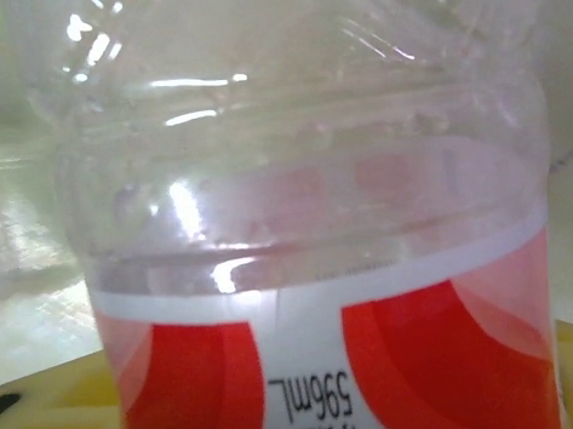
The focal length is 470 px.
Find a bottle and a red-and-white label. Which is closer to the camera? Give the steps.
Bottle: at (278, 55), depth ≈ 16.1 cm
Red-and-white label: at (291, 364), depth ≈ 5.4 cm
Depths: 5.4 < 16.1
Closer: red-and-white label
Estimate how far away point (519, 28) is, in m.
0.16
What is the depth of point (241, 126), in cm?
16.3
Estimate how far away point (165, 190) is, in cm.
15.9
